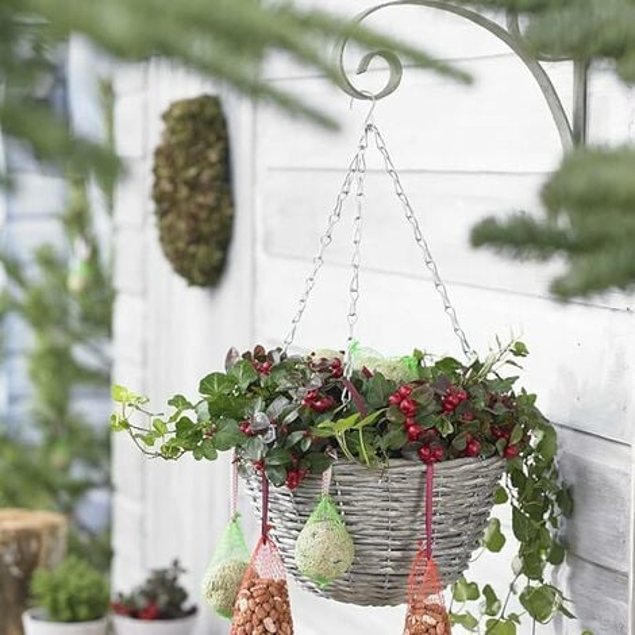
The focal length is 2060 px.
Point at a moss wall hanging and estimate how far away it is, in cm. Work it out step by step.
Position in the image: (195, 189)
Opposite edges: (192, 99), (197, 285)
Apparent size = sqrt((197 - 192)**2 + (285 - 99)**2) = 186 px
Actual size ~ 31.1 cm
Depth = focal length * actual size / apparent size = 2060 * 31.1 / 186 = 344.4 cm
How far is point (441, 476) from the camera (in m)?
2.08
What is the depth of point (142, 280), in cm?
398.3
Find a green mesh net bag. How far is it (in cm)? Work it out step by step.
Position in the image: (324, 545)
Opposite edges: (322, 587), (327, 495)
Apparent size = sqrt((327 - 322)**2 + (587 - 495)**2) = 92 px
Actual size ~ 9.2 cm
Depth = focal length * actual size / apparent size = 2060 * 9.2 / 92 = 206.0 cm
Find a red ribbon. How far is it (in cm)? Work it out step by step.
Position in the image: (428, 510)
Opposite edges: (428, 558), (430, 464)
Apparent size = sqrt((430 - 428)**2 + (558 - 464)**2) = 94 px
Actual size ~ 9.5 cm
Depth = focal length * actual size / apparent size = 2060 * 9.5 / 94 = 208.2 cm
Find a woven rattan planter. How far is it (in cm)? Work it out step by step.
Position in the image: (389, 523)
Opposite edges: (276, 539), (489, 507)
Apparent size = sqrt((489 - 276)**2 + (539 - 507)**2) = 215 px
Actual size ~ 22.0 cm
Depth = focal length * actual size / apparent size = 2060 * 22.0 / 215 = 210.8 cm
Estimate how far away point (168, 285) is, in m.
3.80
